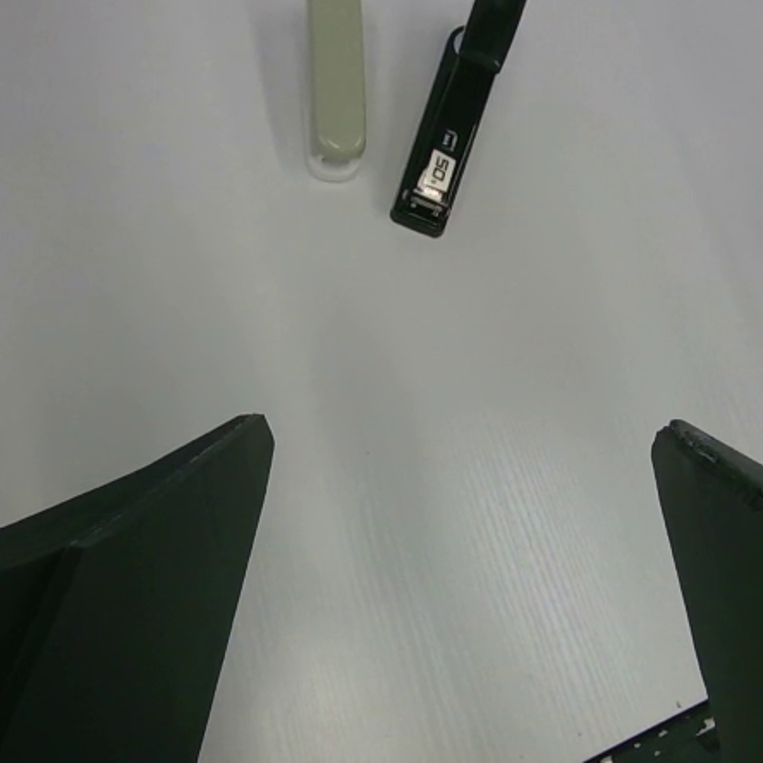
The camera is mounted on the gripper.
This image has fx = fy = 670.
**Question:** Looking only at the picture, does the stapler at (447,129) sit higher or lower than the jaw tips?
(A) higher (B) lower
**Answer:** (A)

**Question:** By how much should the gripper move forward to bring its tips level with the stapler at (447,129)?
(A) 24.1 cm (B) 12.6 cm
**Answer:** (A)

